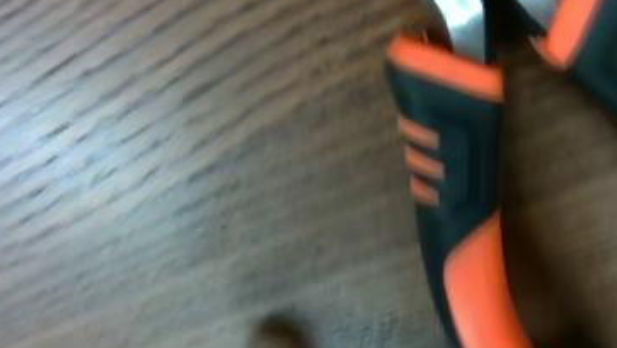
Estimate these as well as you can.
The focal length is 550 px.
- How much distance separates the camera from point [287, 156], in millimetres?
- 103 millimetres
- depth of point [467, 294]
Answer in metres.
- 0.084 metres
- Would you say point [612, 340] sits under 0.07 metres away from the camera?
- no
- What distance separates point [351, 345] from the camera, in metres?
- 0.113 metres
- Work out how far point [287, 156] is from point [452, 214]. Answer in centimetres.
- 3.5 centimetres
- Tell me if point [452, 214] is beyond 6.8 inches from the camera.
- no
